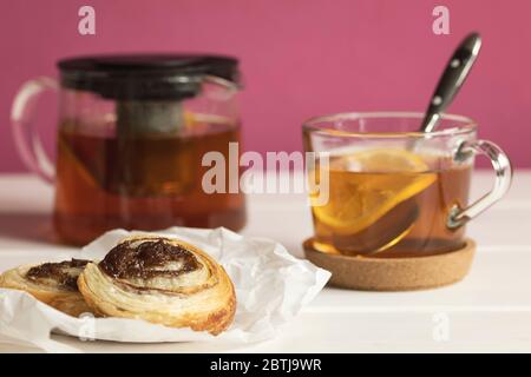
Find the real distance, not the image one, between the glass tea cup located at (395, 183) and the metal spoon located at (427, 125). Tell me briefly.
roughly 73 mm
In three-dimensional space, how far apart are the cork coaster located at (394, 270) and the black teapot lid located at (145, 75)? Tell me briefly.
213 mm
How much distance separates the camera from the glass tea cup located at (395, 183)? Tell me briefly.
989 mm, roughly.
